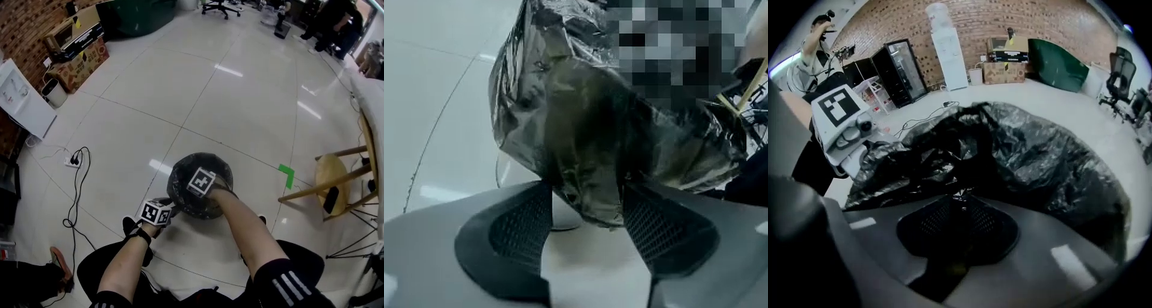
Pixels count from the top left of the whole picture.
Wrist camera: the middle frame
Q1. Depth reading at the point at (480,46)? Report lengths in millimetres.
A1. 455 mm

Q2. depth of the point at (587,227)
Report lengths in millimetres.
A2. 340 mm

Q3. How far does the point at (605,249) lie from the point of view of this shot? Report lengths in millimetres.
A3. 328 mm

